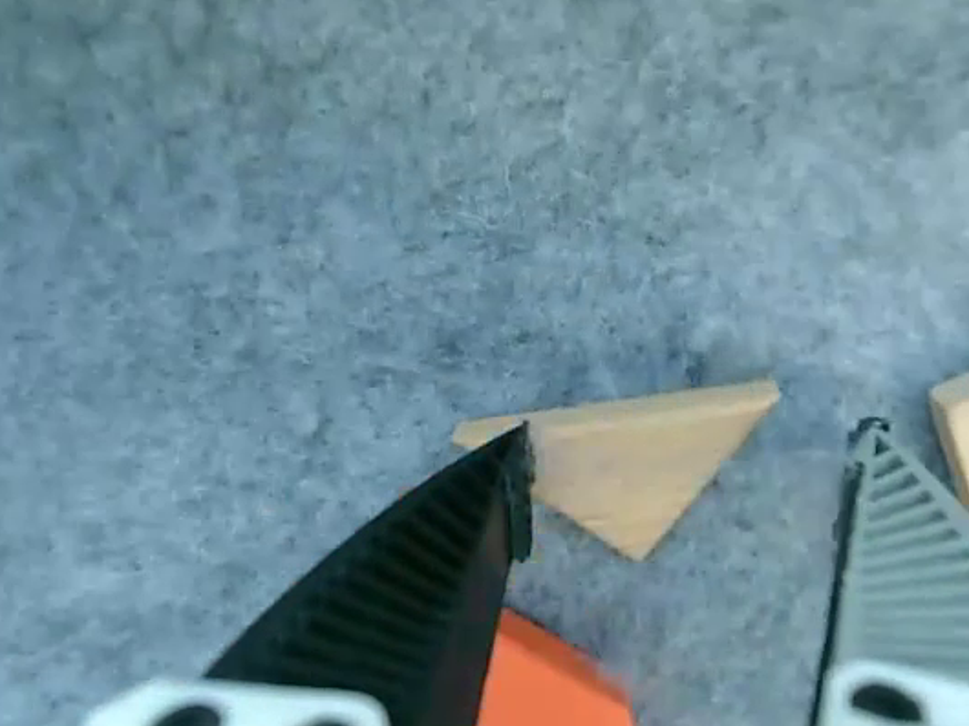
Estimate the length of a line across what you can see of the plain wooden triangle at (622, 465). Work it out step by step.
Actual size ≈ 2.5 cm
Endpoints: (614, 401), (636, 561)
Size in pixels = √((636 - 614)² + (561 - 401)²) = 162 px
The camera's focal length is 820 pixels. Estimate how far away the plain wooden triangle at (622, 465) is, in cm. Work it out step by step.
Distance from the camera = focal length · actual size / size in pixels = 820 · 2.5 / 162 = 12.7 cm
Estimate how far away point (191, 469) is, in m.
0.14
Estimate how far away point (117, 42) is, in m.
0.12
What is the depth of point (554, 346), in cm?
12.6
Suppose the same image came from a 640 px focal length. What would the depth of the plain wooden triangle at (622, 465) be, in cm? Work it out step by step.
Distance from the camera = focal length · actual size / size in pixels = 640 · 2.5 / 162 = 9.9 cm
